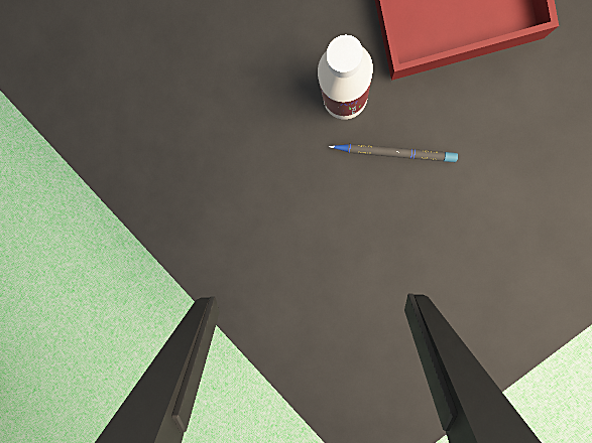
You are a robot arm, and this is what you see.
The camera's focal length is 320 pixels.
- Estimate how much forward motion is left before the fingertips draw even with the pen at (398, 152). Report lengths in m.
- 0.280 meters.
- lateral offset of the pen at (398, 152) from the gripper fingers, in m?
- Right 0.105 meters.
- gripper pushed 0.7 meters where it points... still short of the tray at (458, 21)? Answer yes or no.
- No.
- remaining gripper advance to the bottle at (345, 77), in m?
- 0.237 meters.
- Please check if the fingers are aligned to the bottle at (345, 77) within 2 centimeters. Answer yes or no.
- No.
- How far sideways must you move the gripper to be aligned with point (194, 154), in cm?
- Left 14.3 centimeters.
